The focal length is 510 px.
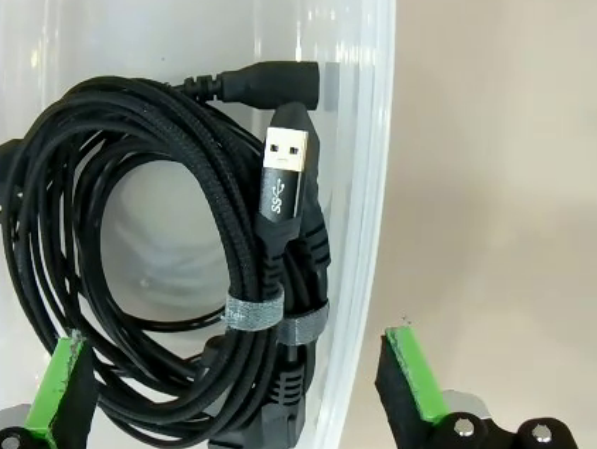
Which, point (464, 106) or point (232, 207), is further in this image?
point (464, 106)

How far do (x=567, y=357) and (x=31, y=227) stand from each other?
1.123 ft

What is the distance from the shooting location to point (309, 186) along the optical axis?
0.164 metres

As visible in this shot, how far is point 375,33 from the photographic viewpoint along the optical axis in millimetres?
150

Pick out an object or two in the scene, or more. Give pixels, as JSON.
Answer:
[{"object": "clear tub", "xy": [352, 80]}]

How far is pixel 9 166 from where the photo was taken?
0.222 meters

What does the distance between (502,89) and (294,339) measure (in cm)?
18.2

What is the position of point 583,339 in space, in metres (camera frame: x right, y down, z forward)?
(0.198, 0.078, 0.311)

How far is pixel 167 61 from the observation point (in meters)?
0.252

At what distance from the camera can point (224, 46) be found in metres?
0.251

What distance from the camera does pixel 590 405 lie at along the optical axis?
12.97 inches

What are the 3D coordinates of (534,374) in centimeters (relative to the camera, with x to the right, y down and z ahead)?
(16.4, 10.2, 31.8)

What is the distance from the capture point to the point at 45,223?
232 millimetres

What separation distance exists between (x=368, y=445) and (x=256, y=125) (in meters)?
0.229

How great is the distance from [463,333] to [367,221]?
0.173 meters

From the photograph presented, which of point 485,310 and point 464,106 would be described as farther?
point 485,310

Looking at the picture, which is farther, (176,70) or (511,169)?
(511,169)

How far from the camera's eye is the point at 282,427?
0.649 feet
